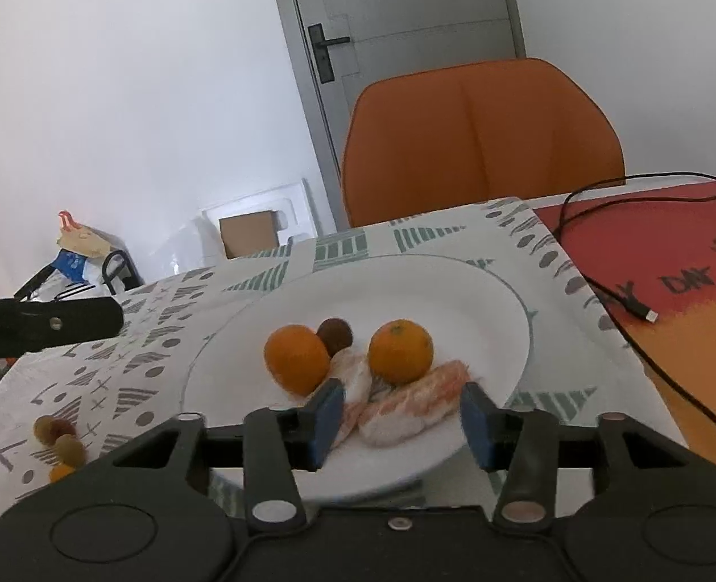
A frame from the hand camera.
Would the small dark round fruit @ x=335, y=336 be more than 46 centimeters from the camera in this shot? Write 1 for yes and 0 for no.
0
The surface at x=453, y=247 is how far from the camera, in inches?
15.5 inches.
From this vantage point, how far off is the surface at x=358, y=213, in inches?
26.0 inches.
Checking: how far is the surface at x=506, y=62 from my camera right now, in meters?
0.674 meters.
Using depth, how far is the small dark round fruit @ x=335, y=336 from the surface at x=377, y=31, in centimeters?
150.9 centimeters.
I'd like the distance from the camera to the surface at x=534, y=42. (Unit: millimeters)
1298 millimeters.
